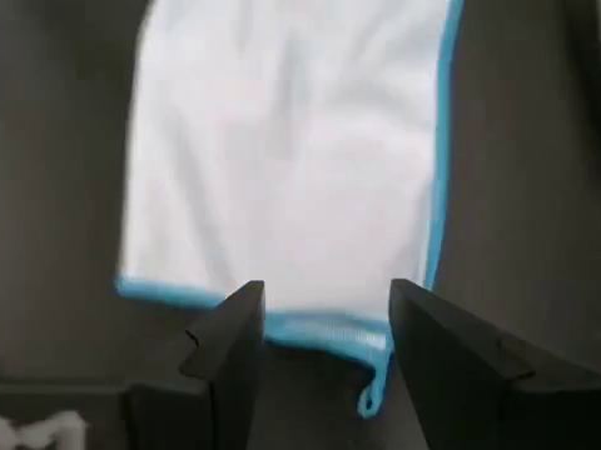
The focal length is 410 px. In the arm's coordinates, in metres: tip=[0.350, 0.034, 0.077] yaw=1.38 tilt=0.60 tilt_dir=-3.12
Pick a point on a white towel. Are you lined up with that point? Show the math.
White towel: pixel (287, 188)
Going straight down, the gripper lands at: (333, 305)
Gap right in the image: about -0.020 m
Gap up in the image: about 0.058 m
Image right, in the arm's axes = (cos(yaw), sin(yaw)) = (cos(1.38), sin(1.38)) = (0.190, 0.982)
Image up, in the arm's axes = (-sin(yaw), cos(yaw)) = (-0.982, 0.190)
Move = gap right * image right + gap up * image up = -0.020 * (0.190, 0.982) + 0.058 * (-0.982, 0.190) = (-0.061, -0.009) m
New position = tip + move = (0.350, 0.034) + (-0.061, -0.009) = (0.289, 0.025) m
Length of the move = sqrt((-0.061)^2 + (-0.009)^2) = 0.062 m
Lined up (within 0.02 m)? 0.062 >= 0.02, so no
